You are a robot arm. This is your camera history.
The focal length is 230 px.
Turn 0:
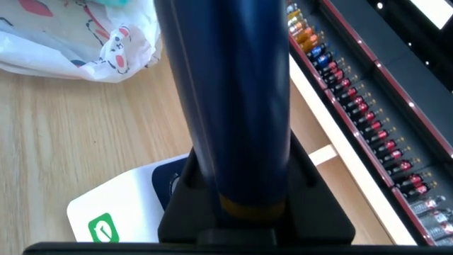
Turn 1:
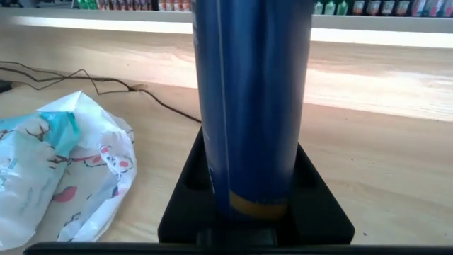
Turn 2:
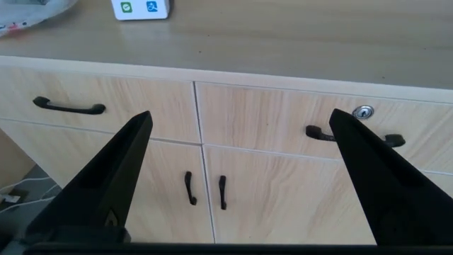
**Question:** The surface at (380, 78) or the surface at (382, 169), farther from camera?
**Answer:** the surface at (380, 78)

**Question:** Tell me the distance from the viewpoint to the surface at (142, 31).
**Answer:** 0.37 metres

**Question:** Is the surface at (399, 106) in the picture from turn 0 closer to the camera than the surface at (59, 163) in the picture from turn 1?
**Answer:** no

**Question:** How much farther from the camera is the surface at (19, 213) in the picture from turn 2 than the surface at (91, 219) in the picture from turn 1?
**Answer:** 0.92 metres

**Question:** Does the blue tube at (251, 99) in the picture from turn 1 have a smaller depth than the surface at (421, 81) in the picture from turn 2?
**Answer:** yes

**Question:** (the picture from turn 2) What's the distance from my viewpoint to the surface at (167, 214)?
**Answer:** 0.65 metres

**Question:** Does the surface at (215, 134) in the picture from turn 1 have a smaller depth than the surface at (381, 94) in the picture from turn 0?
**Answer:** yes

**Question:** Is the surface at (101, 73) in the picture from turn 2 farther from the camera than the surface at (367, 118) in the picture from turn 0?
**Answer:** no

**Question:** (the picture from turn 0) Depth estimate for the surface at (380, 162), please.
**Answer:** 1.62 metres

